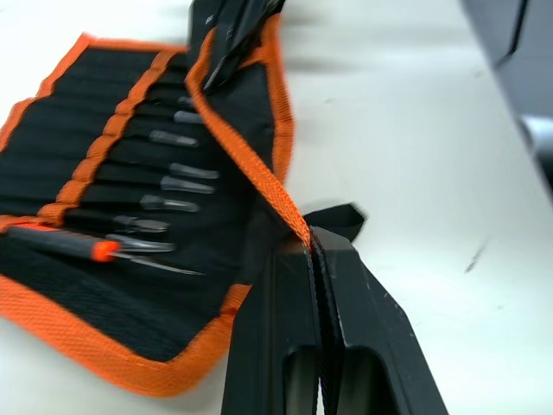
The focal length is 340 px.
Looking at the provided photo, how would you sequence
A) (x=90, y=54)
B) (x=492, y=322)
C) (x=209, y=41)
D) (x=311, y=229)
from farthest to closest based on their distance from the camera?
(x=90, y=54) → (x=209, y=41) → (x=492, y=322) → (x=311, y=229)

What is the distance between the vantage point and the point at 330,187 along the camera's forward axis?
16.3cm

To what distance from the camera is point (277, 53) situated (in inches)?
7.25

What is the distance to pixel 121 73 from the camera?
0.213 meters

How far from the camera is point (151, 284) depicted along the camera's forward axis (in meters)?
0.128

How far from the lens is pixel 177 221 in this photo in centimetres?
14.8

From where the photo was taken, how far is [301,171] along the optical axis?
0.168m

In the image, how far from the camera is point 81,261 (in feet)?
0.413

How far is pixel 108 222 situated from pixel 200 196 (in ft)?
0.135

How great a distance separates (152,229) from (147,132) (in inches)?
2.53

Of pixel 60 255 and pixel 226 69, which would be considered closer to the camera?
pixel 60 255

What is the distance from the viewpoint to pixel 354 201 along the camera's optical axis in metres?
0.158

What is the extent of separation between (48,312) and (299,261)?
94 mm

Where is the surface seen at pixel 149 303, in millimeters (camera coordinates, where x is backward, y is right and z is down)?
(-119, -45, 34)

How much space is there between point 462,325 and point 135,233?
135 millimetres

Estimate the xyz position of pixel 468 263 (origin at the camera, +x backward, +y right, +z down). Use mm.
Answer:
(-140, 80, 24)

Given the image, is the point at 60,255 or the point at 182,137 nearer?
the point at 60,255

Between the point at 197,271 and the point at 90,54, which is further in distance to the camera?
the point at 90,54

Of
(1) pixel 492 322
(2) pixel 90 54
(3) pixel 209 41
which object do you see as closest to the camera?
(1) pixel 492 322

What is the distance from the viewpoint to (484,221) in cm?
15.1

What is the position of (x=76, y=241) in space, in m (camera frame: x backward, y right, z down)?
(-0.127, -0.075, 0.014)

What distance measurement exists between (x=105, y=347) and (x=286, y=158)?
109 mm

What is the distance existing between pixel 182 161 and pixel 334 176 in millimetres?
76
